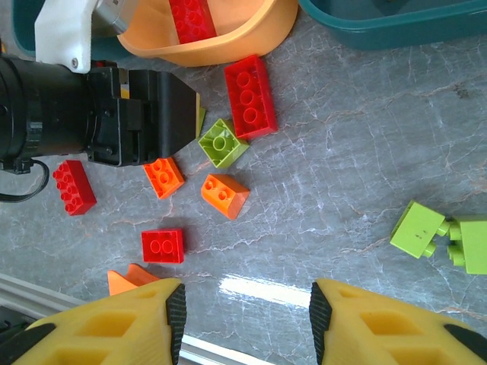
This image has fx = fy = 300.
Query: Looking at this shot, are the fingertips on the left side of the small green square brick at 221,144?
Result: no
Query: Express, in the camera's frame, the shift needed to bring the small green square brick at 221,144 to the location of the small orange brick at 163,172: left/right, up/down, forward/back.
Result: left: 6.2 cm, down: 2.5 cm and forward: 3.5 cm
